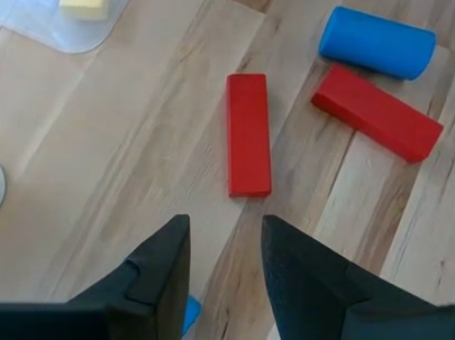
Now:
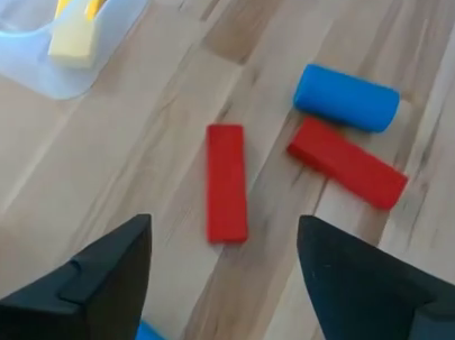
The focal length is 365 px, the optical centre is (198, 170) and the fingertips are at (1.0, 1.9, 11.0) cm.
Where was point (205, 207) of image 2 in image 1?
[226, 161]
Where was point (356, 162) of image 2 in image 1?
[386, 112]
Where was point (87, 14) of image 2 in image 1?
out of view
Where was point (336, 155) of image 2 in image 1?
[364, 105]
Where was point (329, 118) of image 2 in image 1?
[358, 65]
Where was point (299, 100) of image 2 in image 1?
[325, 47]
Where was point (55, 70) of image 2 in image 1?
[69, 22]
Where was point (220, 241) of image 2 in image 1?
[243, 196]
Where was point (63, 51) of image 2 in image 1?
[76, 1]
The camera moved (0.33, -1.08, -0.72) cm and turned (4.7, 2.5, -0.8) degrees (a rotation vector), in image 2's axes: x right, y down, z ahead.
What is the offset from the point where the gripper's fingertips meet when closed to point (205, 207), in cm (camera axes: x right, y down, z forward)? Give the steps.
In image 1: (226, 161)
Lens distortion: small
With the camera's turn undone = (226, 161) rotated by (-4.7, -2.5, 0.8) degrees = (210, 191)
Disparity in y = 191 - 207 = -16 px
Pixels from centre = 191 - 170 = 21 px
Depth = (focal length * move down - pixels from centre * move ahead) / disparity = (365 * (-1.08) - 21 * (-0.72)) / (-16) = (-394.2 - (-15.12)) / (-16) = -379.08 / (-16) = 23.7 cm
Right of the camera = (x - centre x) * depth / focal length = (205 - 198) * 23.7 / 365 = 0.5 cm
Down from the camera = (y - centre y) * depth / focal length = (207 - 170) * 23.7 / 365 = 2.4 cm
Offset = (right, down, depth) - fingertips = (0.5, 2.4, 23.7) - (1.0, 1.9, 11.0) = (-0.5, 0.5, 12.7) cm
Between the fingers? no
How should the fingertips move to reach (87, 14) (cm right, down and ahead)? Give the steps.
In image 1: out of view, so can't triangulate
Depth: about 20.7 cm
Right of the camera: about -6.3 cm
Down from the camera: about -9.0 cm
Offset = (right, down, depth) - fingertips = (-6.3, -9.0, 20.7) - (1.0, 1.9, 11.0) = (-7.3, -10.9, 9.7) cm
Between the fingers? no
